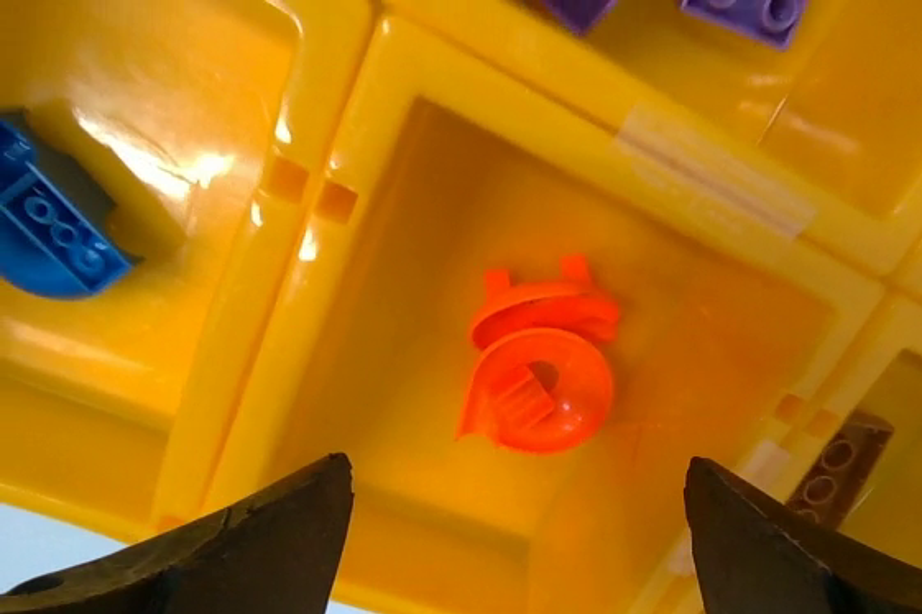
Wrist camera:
tool tip to the brown brick at x=835, y=468 = 150 millimetres
tool tip to the blue brick at x=50, y=206 = 142 millimetres
